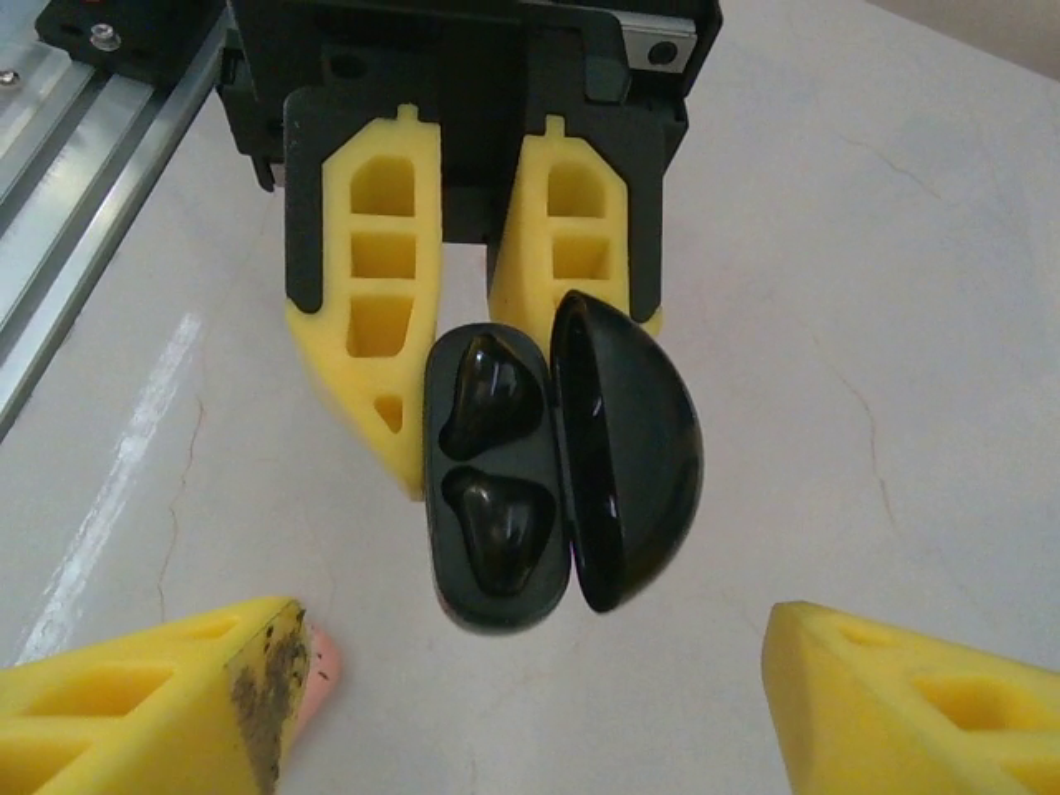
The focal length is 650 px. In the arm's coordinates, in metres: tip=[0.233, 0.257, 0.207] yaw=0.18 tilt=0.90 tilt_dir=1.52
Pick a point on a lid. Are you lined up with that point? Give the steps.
Lid: pixel (638, 439)
Spot straight below the gripper: (536, 630)
Error right in the picture ~ 0.007 m
Error up in the picture ~ 0.022 m
Picture right, in the arm's axes = (cos(yaw), sin(yaw)) = (cos(0.18), sin(0.18)) = (0.984, 0.179)
Picture up, in the arm's axes = (-sin(yaw), cos(yaw)) = (-0.179, 0.984)
Move = error right * picture right + error up * picture up = 0.007 * (0.984, 0.179) + 0.022 * (-0.179, 0.984) = (0.003, 0.023) m
New position = tip + move = (0.233, 0.257) + (0.003, 0.023) = (0.236, 0.280) m
Length of the move = sqrt(0.003**2 + 0.023**2) = 0.023 m
Lined up (within 0.02 m)? 0.023 >= 0.02, so no
